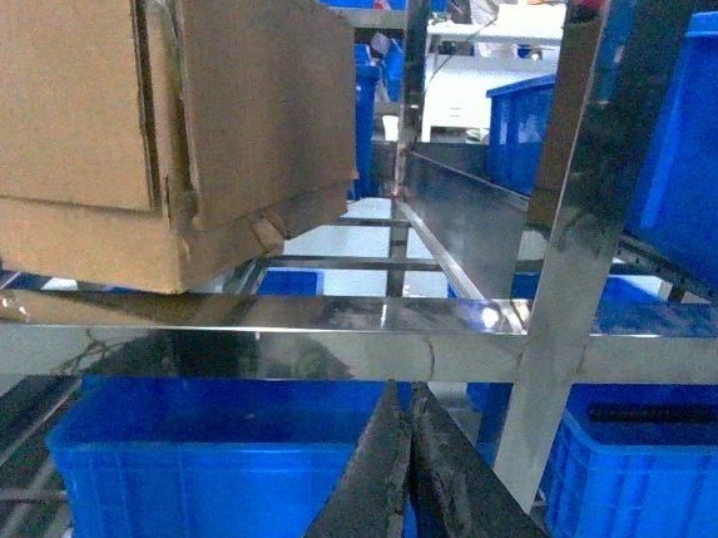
Q: Report the point-to-point distance between the box at <88, 108> and the point at <278, 1>. Report lengths in inches.
A: ~6.7 inches.
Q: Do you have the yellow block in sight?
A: Nope.
